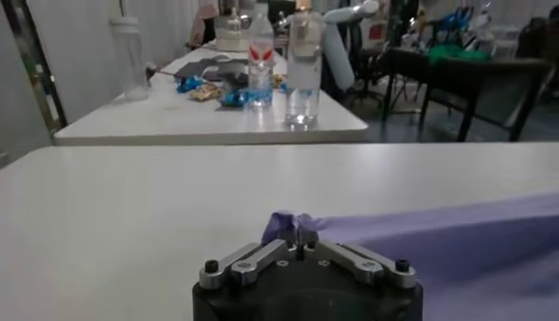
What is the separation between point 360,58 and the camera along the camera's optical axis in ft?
11.606

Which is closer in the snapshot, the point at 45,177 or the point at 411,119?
the point at 45,177

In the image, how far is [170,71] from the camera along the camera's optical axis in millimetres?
1179

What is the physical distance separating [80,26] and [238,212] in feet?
7.237

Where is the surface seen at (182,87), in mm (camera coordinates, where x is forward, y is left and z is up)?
(823, 277, 222)

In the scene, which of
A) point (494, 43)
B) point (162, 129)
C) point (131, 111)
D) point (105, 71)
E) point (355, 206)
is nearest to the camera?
point (355, 206)

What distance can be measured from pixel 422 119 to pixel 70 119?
325.9cm

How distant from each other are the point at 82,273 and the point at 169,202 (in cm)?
11.1

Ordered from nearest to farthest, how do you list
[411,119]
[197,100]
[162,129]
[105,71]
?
[162,129]
[197,100]
[105,71]
[411,119]

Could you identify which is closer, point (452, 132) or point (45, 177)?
point (45, 177)

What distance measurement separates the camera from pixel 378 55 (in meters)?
3.498

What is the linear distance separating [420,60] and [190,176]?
2.584 meters

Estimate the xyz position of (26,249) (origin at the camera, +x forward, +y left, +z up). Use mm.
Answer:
(256, 227, -76)

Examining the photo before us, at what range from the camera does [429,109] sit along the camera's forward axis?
141.98 inches

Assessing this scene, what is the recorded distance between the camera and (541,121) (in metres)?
3.326

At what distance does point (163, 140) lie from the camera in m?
0.521

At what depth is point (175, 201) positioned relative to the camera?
0.332 m

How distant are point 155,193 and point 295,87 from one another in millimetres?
339

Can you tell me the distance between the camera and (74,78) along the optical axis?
180.0cm

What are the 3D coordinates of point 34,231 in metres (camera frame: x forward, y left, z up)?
(0.278, 0.239, -0.065)

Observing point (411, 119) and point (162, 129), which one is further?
point (411, 119)

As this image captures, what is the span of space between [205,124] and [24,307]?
413 millimetres

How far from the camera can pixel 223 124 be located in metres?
0.576
